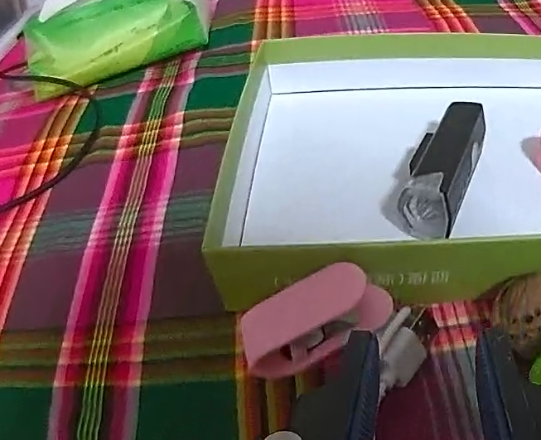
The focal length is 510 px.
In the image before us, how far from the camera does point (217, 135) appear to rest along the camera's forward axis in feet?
0.89

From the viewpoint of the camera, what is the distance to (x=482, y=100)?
256mm

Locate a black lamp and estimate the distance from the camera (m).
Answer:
(439,171), 0.187 m

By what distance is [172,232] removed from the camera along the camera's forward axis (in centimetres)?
22.7

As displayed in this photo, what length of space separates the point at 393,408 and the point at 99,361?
11.2 centimetres

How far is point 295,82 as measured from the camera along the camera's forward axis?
27.8cm

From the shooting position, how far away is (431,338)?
6.48 inches

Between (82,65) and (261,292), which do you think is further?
(82,65)

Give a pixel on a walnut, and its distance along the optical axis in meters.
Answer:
(530, 312), 0.142 meters

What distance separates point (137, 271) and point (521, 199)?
6.70 inches

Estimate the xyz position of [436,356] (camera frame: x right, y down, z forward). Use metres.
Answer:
(0.055, 0.047, 0.163)

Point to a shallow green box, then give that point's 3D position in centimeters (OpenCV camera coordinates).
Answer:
(509, 262), at (7.8, 1.4, 15.5)

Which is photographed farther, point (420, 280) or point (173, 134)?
point (173, 134)

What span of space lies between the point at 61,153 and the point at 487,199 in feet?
0.78

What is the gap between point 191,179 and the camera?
25.1 centimetres

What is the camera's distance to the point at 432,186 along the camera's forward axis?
7.08 inches

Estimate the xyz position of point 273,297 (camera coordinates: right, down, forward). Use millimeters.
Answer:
(1, 25, 164)

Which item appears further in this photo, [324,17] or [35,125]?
[324,17]

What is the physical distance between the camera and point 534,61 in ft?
0.81

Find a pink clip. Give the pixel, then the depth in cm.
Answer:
(302, 325), 15.3 cm

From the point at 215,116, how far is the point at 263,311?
152 millimetres
